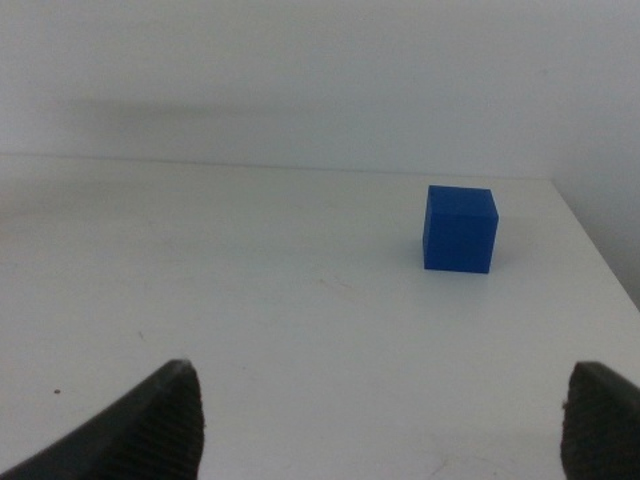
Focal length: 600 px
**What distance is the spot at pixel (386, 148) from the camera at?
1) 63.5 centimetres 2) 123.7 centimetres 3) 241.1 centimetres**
1) 63.5 centimetres

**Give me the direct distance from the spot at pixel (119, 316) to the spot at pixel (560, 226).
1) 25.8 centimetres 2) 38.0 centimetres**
2) 38.0 centimetres

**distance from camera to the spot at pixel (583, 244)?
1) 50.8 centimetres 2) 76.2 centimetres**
1) 50.8 centimetres

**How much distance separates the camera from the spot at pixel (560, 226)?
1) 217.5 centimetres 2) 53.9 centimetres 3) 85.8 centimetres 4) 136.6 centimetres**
2) 53.9 centimetres

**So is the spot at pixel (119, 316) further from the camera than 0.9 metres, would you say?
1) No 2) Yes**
1) No

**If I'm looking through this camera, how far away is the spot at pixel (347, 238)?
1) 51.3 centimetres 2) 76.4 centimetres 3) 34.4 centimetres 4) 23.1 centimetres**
1) 51.3 centimetres

